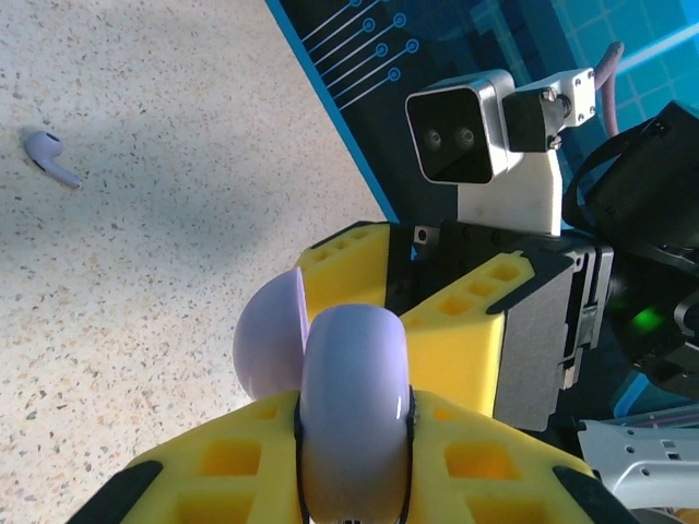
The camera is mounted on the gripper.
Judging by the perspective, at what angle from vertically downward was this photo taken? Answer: about 62°
